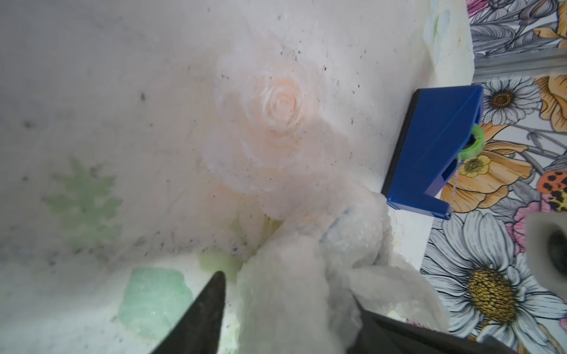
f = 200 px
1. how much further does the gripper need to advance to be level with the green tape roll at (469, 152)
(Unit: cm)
14.8 centimeters
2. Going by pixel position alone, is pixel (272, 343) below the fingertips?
yes
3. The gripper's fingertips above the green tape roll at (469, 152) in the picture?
no
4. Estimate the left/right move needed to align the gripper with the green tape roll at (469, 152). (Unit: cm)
21.9 centimeters right
